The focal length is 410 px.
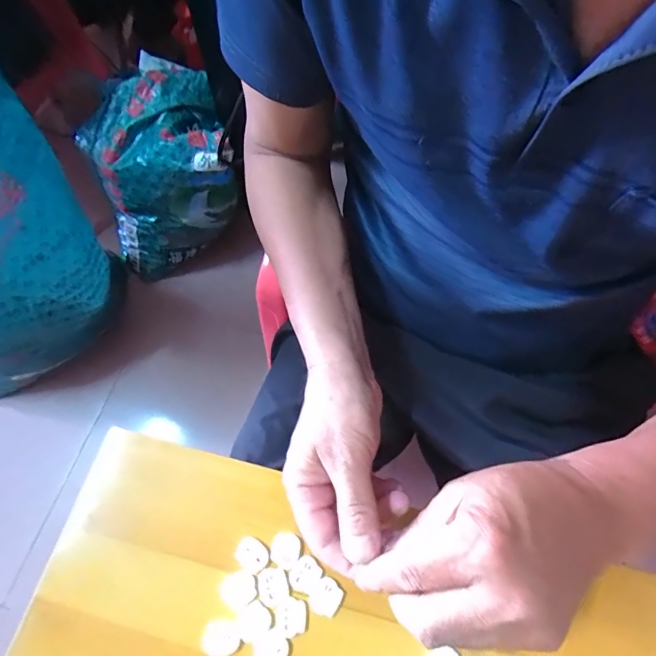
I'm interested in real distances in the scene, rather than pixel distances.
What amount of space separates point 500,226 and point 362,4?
0.151 metres

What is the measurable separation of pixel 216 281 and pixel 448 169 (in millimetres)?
900

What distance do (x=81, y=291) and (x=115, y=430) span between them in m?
0.459

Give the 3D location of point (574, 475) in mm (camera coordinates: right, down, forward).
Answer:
(139, 83, 233)

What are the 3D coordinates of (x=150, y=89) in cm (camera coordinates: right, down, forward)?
(-33.3, -44.5, 77.3)

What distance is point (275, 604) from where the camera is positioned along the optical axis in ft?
0.942

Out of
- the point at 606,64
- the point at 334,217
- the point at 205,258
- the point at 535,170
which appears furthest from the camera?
the point at 205,258

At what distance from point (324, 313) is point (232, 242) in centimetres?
76.8

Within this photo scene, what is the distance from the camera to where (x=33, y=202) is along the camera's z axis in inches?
21.91

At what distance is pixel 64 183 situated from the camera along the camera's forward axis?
619mm

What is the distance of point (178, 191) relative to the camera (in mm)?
796

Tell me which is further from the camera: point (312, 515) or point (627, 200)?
point (312, 515)

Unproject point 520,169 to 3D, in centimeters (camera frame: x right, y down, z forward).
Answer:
(10.9, -9.0, 23.5)

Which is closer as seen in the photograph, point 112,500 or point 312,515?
point 312,515

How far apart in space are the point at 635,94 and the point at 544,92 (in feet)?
0.120

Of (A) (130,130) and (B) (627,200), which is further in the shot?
(A) (130,130)

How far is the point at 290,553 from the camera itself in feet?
0.987

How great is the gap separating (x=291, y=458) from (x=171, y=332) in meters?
0.820

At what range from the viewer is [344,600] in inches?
11.45

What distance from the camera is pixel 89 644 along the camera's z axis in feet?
0.924

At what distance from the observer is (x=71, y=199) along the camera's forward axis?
2.116 feet

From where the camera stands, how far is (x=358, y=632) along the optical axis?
285 mm

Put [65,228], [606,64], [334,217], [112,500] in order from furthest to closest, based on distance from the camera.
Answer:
[65,228] → [334,217] → [112,500] → [606,64]
